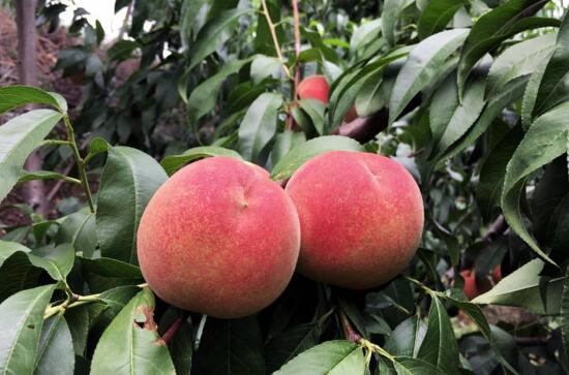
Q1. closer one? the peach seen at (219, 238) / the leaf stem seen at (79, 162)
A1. peach

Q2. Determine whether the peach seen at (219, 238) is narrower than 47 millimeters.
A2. no

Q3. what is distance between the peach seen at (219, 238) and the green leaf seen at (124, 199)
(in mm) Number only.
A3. 75

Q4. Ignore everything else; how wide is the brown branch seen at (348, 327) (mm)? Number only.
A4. 5

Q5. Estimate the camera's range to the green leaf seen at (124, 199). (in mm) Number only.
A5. 431

